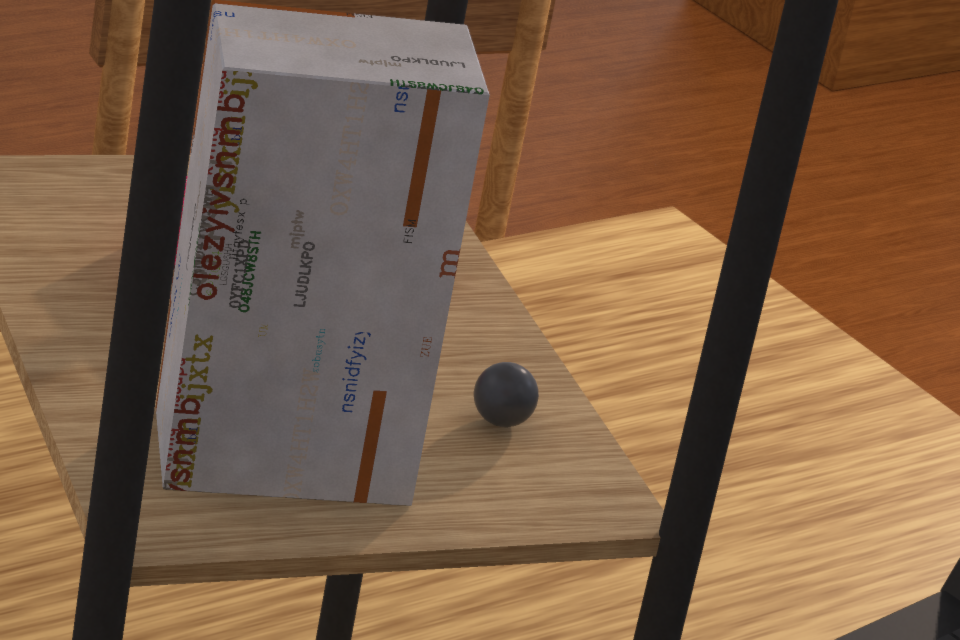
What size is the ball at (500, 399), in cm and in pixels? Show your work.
Actual span ≈ 2.5 cm
Edges: (483, 417), (528, 371)
Span in pixels = √((528 - 483)² + (417 - 371)²) = 64 px
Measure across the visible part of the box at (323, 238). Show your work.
Actual span ≈ 18.1 cm
Edges: (288, 497), (355, 14)
Span in pixels = √((355 - 288)² + (497 - 14)²) = 488 px
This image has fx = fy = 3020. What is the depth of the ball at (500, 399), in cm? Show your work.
Distance = focal length × actual span / span in pixels = 3020 × 2.5 / 64 = 118.0 cm
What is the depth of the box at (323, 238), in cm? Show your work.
Distance = focal length × actual span / span in pixels = 3020 × 18.1 / 488 = 112.0 cm
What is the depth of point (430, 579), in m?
1.66
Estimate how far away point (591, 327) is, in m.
1.95
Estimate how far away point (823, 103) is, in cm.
439.0
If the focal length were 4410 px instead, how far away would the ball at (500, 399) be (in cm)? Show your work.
Distance = focal length × actual span / span in pixels = 4410 × 2.5 / 64 = 172.3 cm
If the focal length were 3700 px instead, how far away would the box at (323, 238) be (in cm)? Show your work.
Distance = focal length × actual span / span in pixels = 3700 × 18.1 / 488 = 137.2 cm
